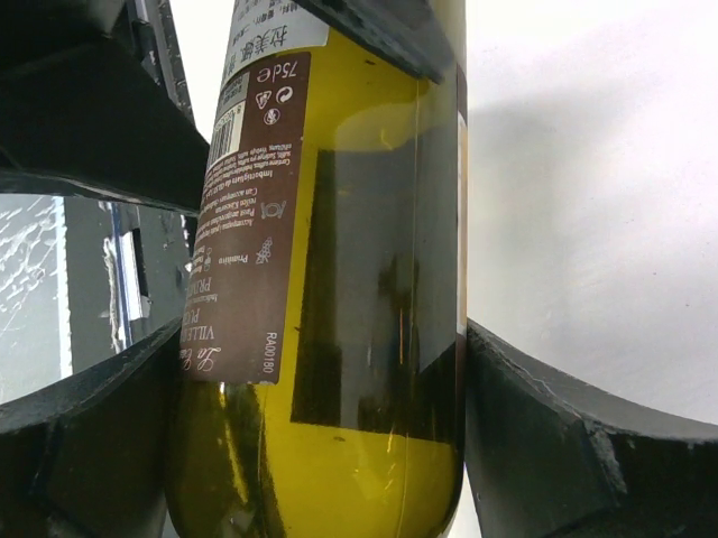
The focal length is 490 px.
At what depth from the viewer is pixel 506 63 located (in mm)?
245

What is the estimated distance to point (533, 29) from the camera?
0.802 feet

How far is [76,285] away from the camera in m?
0.339

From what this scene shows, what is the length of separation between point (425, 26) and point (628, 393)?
0.149 m

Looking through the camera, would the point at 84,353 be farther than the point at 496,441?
Yes

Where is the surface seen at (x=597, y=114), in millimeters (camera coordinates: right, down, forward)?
(103, -67, 218)

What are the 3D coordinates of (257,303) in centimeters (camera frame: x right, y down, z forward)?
(-2.1, 0.7, 9.9)

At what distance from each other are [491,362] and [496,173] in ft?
0.466

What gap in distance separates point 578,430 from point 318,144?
74 mm

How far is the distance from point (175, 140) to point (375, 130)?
8.9cm

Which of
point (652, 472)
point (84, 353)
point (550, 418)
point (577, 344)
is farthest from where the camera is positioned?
point (84, 353)

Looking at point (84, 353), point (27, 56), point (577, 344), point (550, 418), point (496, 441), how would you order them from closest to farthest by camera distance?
point (550, 418) → point (496, 441) → point (27, 56) → point (577, 344) → point (84, 353)

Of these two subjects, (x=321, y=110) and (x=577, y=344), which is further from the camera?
(x=577, y=344)

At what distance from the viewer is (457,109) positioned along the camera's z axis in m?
0.126

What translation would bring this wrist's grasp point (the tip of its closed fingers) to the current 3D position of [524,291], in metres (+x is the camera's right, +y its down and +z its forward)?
(0.081, -0.008, 0.059)

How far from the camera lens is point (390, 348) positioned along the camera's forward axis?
0.099 m

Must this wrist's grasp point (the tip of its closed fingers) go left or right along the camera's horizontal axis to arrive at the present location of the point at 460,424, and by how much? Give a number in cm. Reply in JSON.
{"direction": "right", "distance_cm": 3.4}

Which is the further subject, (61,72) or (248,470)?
(61,72)

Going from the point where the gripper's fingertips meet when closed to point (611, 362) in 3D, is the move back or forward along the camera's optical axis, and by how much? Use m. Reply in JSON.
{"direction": "forward", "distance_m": 0.038}

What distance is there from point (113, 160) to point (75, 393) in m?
0.090

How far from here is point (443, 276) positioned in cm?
11.1

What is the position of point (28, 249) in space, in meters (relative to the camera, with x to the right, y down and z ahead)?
(-0.275, -0.016, 0.383)

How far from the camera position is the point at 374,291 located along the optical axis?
0.331 feet

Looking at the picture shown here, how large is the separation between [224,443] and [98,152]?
103 mm

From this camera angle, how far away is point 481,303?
21.5 cm

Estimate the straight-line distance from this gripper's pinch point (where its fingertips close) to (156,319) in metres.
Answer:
0.189

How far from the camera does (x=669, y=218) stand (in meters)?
0.194
